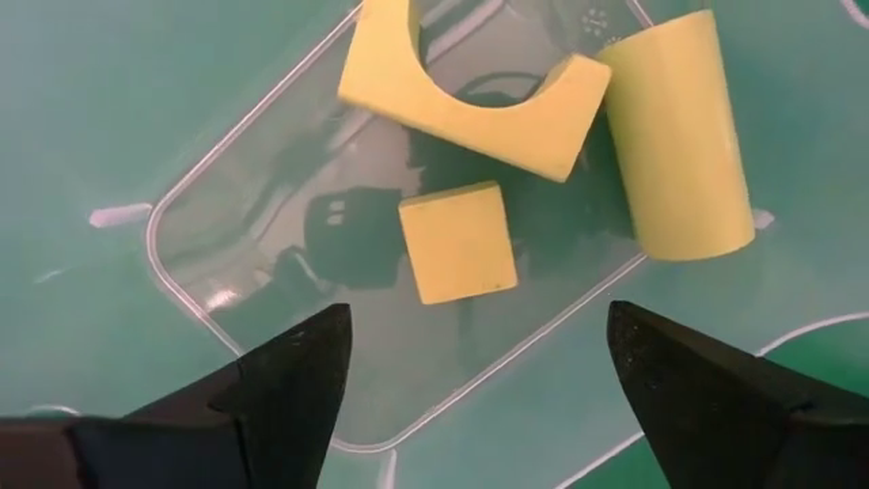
> If the cylinder @ (679, 136) rolls and bumps the cube @ (458, 245), does the cube @ (458, 245) get pushed right or left as the camera sees it?
left
> Which side, right or left, should the arm veer to avoid clipping the cylinder @ (679, 136)?
left
